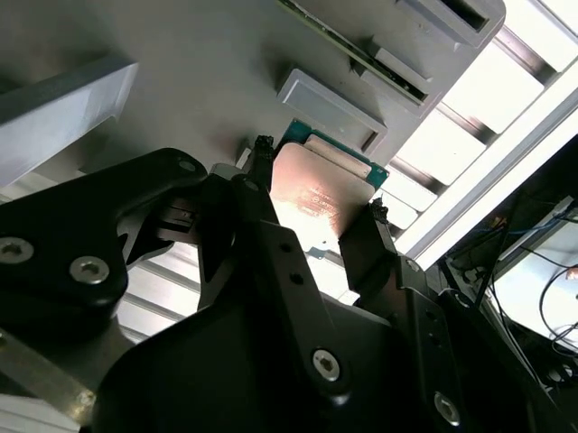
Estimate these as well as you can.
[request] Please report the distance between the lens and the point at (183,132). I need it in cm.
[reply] 19.8 centimeters
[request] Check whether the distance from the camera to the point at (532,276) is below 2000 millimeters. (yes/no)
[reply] yes
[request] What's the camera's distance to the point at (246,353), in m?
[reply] 0.067 meters
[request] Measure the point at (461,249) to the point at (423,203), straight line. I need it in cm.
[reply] 112.4 centimeters
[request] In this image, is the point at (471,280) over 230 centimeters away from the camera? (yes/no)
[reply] no
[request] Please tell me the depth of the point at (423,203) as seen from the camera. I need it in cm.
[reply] 22.9 centimeters
